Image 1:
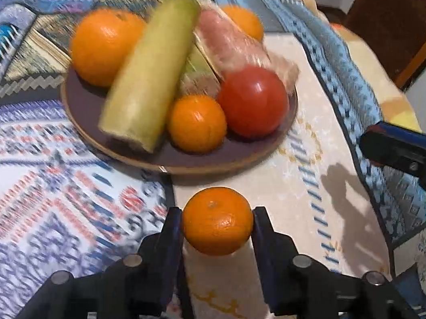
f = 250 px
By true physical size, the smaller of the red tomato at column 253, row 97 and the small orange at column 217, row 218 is the small orange.
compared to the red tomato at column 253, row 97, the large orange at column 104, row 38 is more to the left in this shot.
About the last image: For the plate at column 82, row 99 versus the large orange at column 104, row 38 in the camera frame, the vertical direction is down.
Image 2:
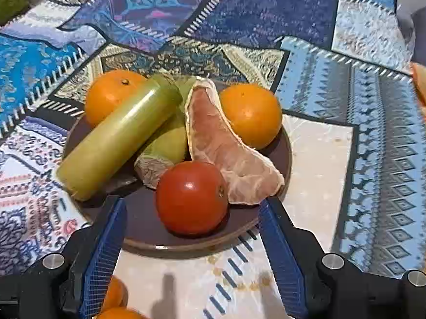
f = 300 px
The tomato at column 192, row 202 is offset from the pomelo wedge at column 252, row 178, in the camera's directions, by 1.6 inches to the left, 0.4 inches down and 0.9 inches back.
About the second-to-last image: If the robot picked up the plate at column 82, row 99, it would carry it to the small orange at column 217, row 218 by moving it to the right in the frame.
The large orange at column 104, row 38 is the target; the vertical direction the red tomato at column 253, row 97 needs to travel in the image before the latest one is up.
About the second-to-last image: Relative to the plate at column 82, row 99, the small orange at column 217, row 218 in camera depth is closer.
